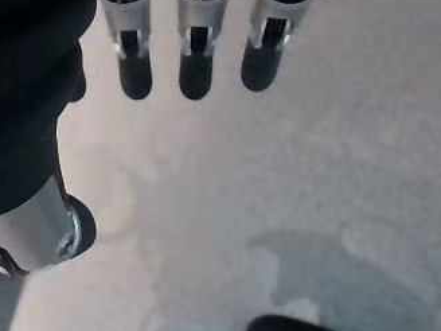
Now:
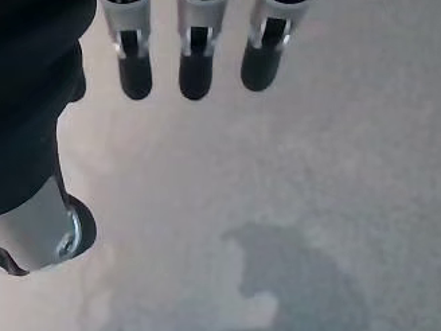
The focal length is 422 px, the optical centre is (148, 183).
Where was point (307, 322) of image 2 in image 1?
[355, 294]
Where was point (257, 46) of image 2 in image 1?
on the gripper
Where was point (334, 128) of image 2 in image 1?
[370, 101]
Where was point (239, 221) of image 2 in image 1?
[279, 199]
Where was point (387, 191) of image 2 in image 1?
[430, 159]
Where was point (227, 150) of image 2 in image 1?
[263, 131]
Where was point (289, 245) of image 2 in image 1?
[332, 219]
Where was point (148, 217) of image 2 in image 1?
[188, 201]
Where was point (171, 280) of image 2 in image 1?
[214, 261]
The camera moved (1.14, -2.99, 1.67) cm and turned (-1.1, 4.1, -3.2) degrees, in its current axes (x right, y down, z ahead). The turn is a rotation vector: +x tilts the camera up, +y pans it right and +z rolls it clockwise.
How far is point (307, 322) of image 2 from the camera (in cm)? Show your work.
Same point in image 1: (355, 294)
Lens distortion: small
With the camera's turn undone = (355, 294) rotated by (1.1, -4.1, 3.2) degrees = (312, 292)
Disparity in y = 292 − 322 = -30 px
Pixels from centre = 292 − 183 = 109 px
Depth = (focal length × move down − pixels from centre × move ahead) / disparity = (422 × (-2.99) − 109 × 1.67) / (-30) = (-1261.78 − 182.03) / (-30) = -1443.81 / (-30) = 48.1 cm
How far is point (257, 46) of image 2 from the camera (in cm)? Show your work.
Same point in image 1: it moves with the camera, so can't triangulate
Estimated depth ≈ 15.9 cm
